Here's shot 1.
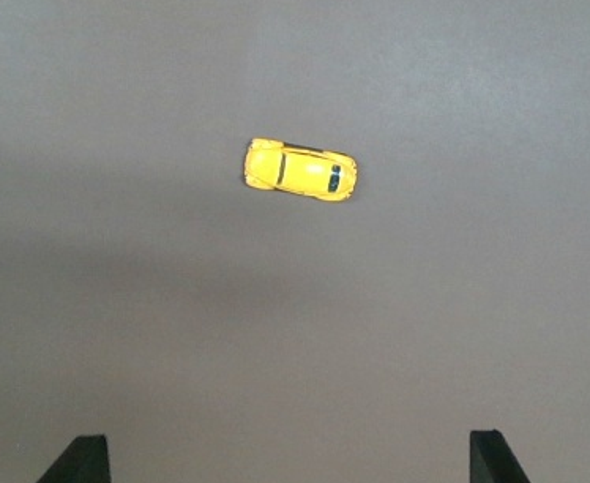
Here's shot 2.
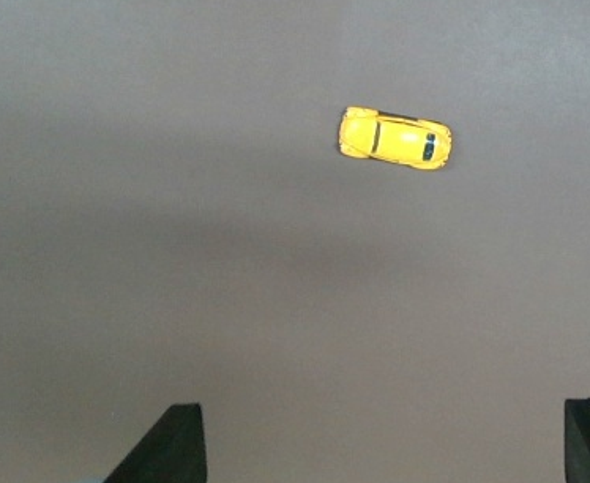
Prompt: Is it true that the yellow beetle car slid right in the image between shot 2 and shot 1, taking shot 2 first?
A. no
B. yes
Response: A. no

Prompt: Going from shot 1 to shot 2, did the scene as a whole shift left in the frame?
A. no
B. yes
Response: A. no

